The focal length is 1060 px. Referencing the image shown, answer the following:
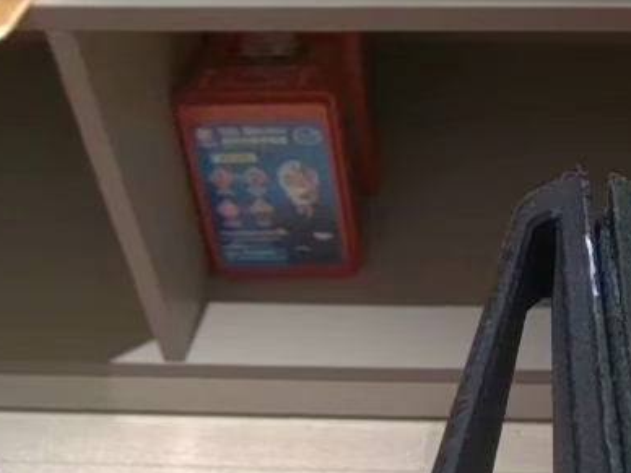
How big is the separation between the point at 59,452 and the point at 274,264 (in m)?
0.252

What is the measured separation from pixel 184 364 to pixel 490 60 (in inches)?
19.98

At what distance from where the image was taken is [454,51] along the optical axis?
1.220 metres

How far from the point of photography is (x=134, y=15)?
2.349 ft

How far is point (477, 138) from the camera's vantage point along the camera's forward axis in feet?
3.639

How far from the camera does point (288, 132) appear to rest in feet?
2.959

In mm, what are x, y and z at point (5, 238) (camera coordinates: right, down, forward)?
(-292, 1, 1094)

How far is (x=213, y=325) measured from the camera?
978mm

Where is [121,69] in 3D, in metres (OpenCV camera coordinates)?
(-0.135, -0.122, 0.806)

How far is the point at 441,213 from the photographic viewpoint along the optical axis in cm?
103.8

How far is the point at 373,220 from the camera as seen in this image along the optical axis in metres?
1.044

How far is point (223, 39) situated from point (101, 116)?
7.97 inches

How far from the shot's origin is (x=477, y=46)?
1220 millimetres

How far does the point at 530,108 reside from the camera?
1.131m

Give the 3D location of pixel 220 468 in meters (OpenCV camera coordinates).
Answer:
(-0.078, 0.203, 0.951)

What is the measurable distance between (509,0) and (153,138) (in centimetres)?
33.1

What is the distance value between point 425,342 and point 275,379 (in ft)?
0.441

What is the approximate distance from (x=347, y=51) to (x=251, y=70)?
0.090 metres
